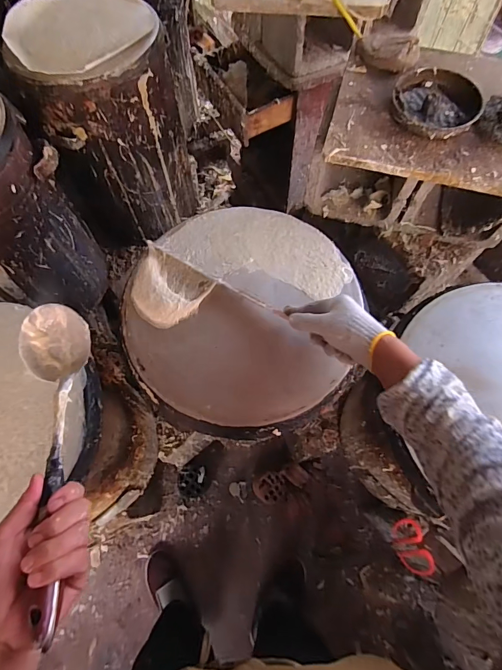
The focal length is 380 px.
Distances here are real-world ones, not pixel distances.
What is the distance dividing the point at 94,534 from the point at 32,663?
66.3 cm

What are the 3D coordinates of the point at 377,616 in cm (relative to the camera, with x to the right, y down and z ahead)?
(36.9, 82.6, 118.3)

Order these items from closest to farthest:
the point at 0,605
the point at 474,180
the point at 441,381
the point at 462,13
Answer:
1. the point at 0,605
2. the point at 441,381
3. the point at 474,180
4. the point at 462,13

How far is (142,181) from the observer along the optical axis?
1089 mm

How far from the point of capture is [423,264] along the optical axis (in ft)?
2.463

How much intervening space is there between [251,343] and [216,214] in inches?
9.87

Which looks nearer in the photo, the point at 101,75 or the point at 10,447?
the point at 10,447

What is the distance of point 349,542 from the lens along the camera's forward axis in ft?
4.125

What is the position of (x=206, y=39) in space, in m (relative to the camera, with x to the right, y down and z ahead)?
(-0.269, -1.756, 2.148)

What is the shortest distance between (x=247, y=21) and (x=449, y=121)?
0.721 m

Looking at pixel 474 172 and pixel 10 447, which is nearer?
pixel 10 447

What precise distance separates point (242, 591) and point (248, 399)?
952 mm

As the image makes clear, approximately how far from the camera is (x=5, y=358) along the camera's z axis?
0.551m

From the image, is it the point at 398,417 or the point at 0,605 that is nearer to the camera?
the point at 0,605

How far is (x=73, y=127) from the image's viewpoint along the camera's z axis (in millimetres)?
897

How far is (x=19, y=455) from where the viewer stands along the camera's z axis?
0.507 meters

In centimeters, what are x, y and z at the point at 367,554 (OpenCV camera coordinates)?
(36.1, 68.0, 123.9)

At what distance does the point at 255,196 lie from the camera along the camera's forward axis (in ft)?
4.744

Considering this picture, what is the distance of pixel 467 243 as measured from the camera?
0.754 m

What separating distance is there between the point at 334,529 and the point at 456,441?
103.4cm

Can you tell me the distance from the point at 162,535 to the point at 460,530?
1.108 metres

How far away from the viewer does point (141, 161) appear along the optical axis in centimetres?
103.2

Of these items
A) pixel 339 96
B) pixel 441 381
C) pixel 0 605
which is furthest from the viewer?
pixel 339 96
